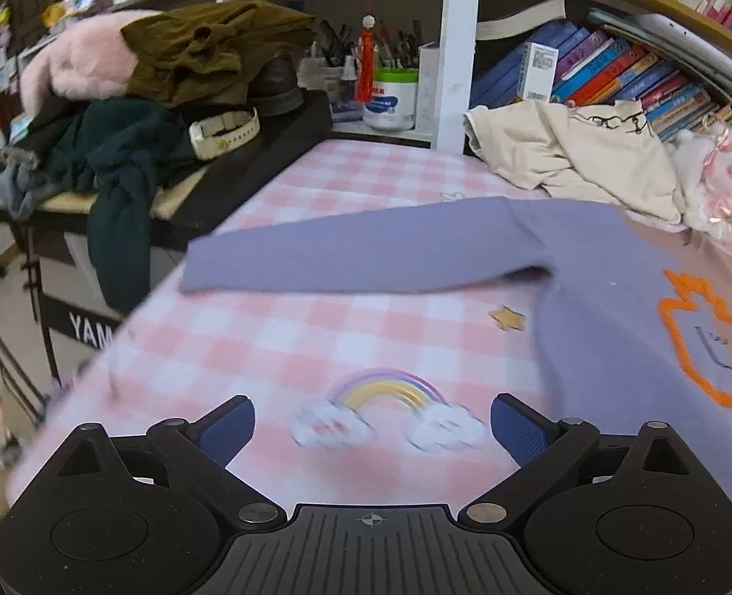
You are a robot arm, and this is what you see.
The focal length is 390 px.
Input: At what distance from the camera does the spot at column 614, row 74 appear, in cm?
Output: Somewhere near 44.1cm.
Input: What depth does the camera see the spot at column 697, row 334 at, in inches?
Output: Around 9.6in.
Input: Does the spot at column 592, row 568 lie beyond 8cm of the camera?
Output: no
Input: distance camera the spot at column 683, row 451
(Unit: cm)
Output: Looks like 6.6cm.
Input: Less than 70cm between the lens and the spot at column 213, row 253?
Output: yes
